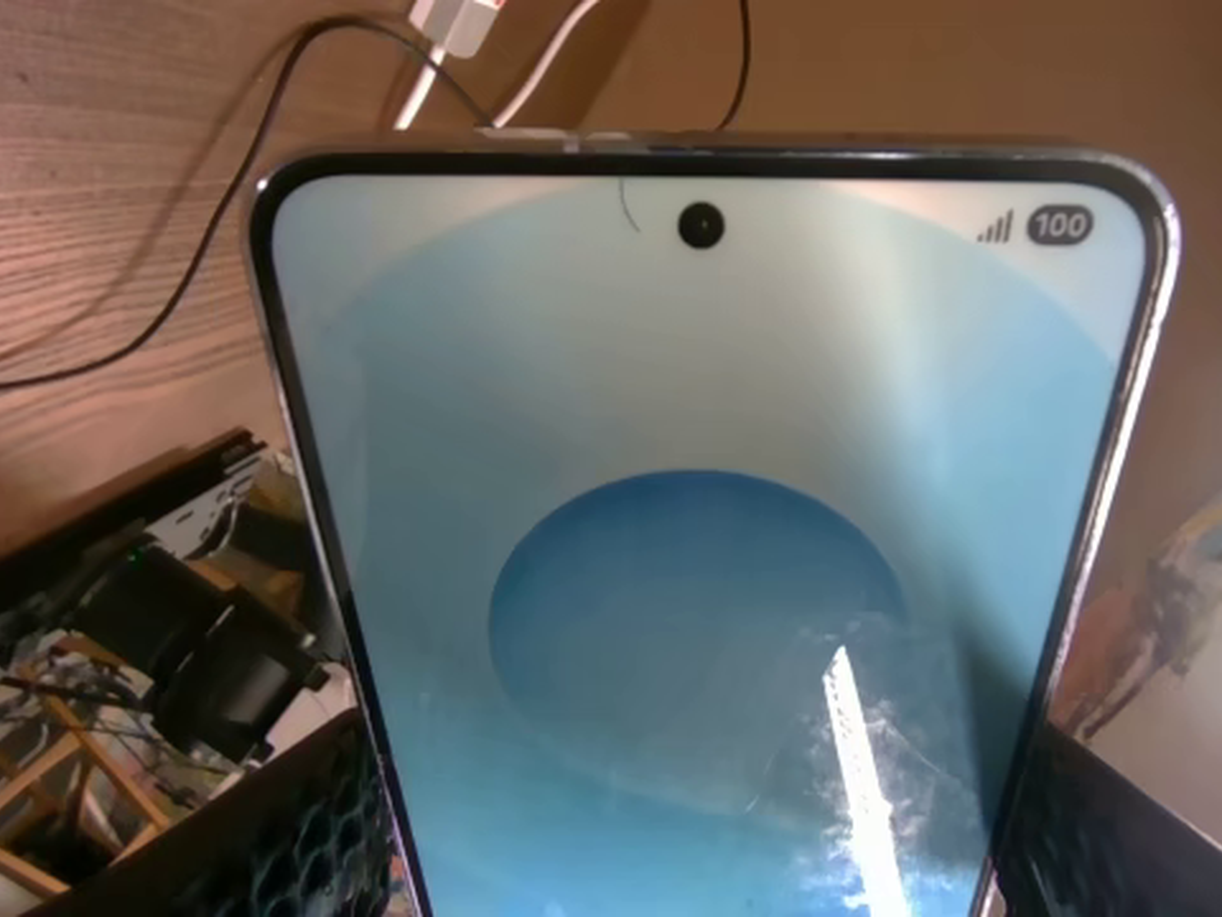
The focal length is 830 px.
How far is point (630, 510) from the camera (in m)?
0.07
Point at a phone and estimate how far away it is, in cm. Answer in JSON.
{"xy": [711, 385], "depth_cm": 6.9}
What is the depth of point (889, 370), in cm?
6.8
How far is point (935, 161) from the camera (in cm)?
6.1
